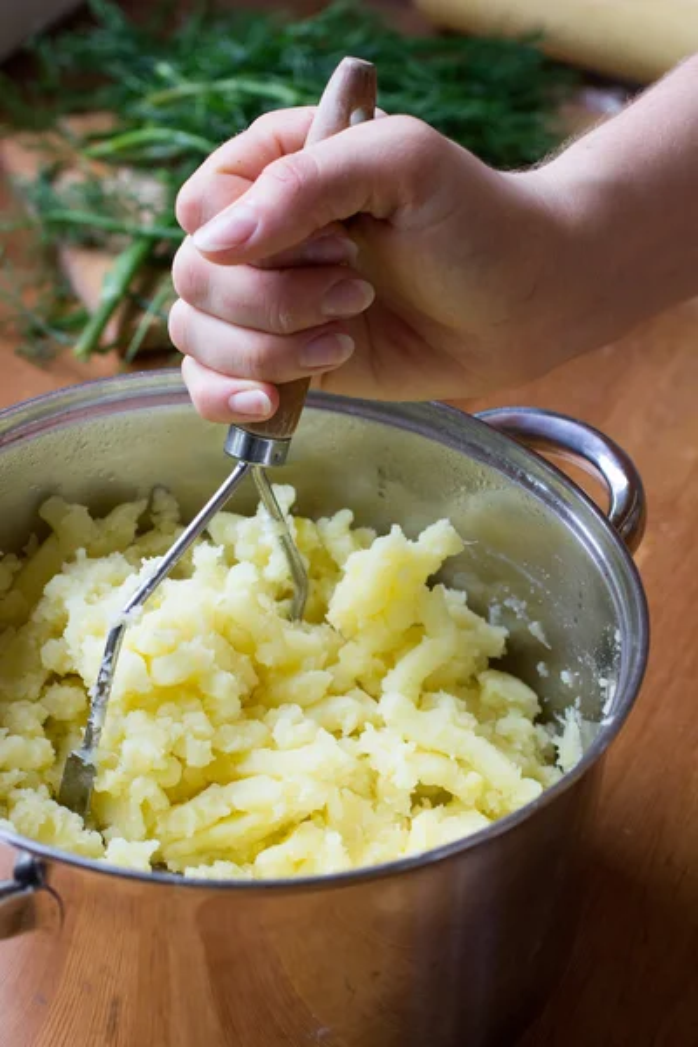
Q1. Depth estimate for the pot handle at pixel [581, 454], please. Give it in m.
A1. 0.606m

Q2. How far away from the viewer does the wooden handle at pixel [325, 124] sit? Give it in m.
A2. 0.548m

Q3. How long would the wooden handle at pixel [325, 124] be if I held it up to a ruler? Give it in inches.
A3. 4.3in

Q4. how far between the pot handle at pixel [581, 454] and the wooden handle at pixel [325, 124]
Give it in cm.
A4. 13.3cm

